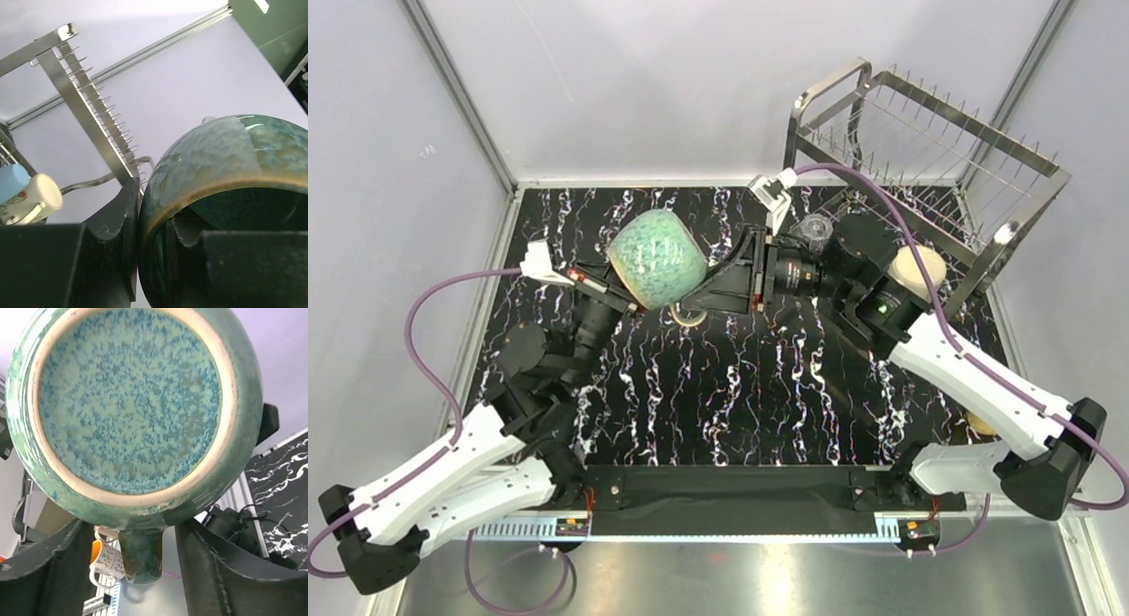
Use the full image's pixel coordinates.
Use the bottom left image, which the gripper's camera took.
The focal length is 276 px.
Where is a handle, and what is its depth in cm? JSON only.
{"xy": [142, 553], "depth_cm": 13.8}
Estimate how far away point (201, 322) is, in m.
0.093
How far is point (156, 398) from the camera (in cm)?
10.1
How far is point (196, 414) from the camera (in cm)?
10.1
